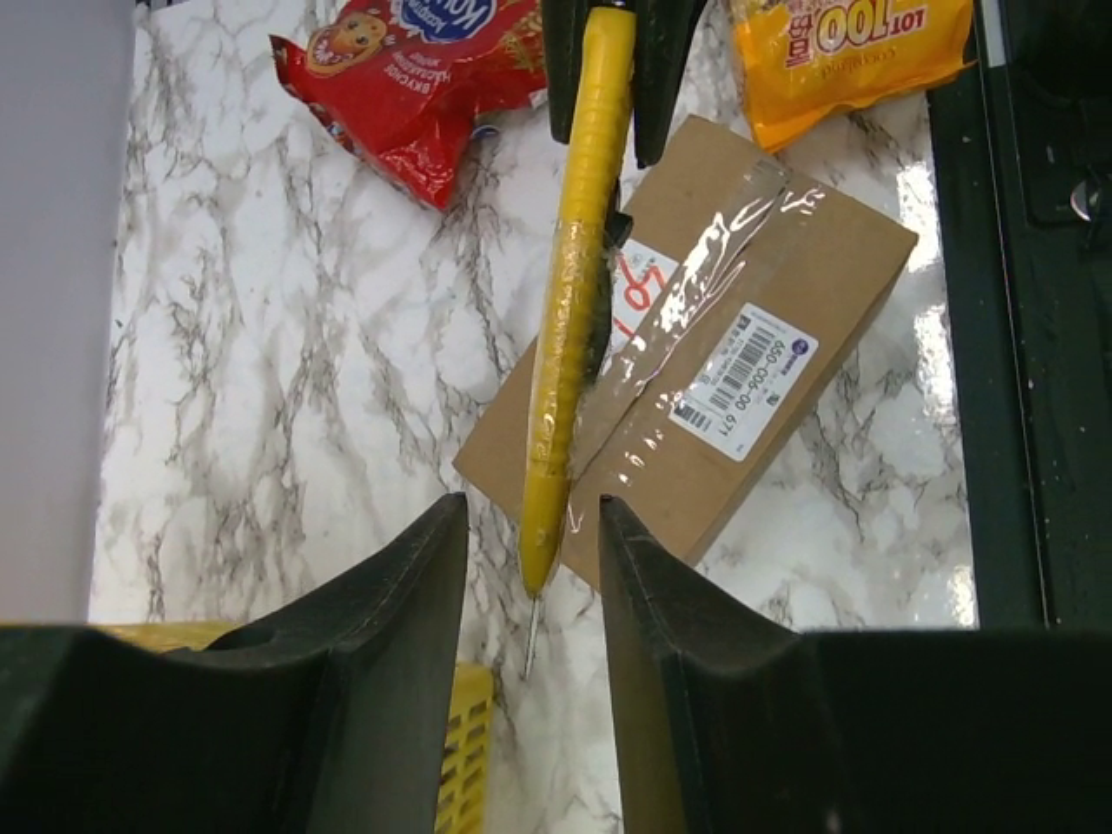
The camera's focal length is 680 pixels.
Prompt: If this photo were cropped to just its right half, would most of the orange packet at (817, 59) survive the crop?
[A] yes
[B] no
Response: A

Prompt: The orange packet at (817, 59) sits toward which compass direction, east or west, if this photo was taken with the camera level and looking north?
[A] east
[B] west
Response: A

